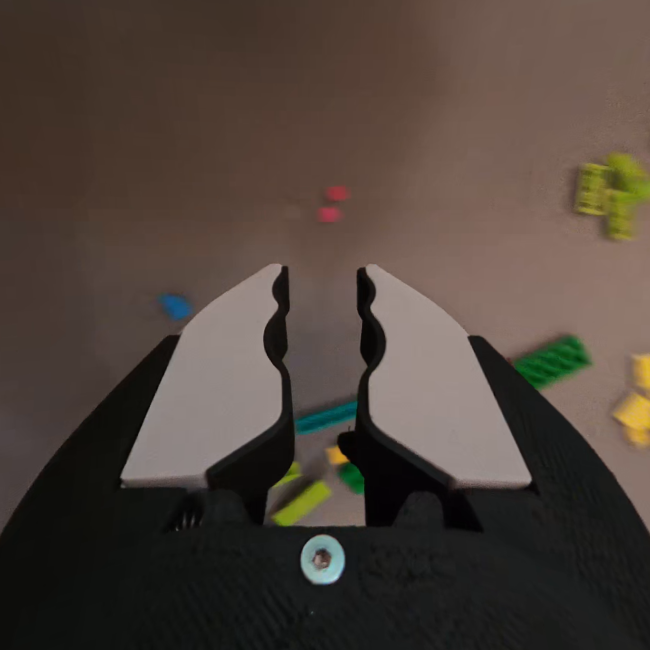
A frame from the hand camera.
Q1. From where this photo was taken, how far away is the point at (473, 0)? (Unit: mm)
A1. It's about 180mm away.

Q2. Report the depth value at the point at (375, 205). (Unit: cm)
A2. About 19.3cm from the camera.

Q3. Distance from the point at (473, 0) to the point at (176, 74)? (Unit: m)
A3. About 0.156m apart.

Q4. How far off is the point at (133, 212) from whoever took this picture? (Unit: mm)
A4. Its depth is about 196mm.

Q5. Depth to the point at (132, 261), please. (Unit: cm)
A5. Close to 19.9cm.

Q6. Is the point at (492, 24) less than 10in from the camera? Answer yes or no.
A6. Yes

